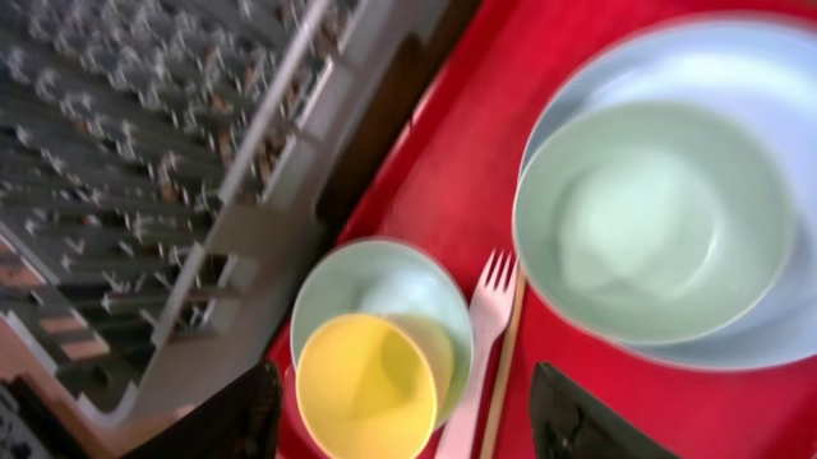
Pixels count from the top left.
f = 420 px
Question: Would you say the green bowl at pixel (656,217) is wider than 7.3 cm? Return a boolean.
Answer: true

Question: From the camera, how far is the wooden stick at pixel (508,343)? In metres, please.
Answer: 0.259 m

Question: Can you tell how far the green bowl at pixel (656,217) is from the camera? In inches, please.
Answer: 9.3 in

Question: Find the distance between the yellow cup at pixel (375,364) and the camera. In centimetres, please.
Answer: 23.6 cm

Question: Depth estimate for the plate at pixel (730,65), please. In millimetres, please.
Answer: 224 mm

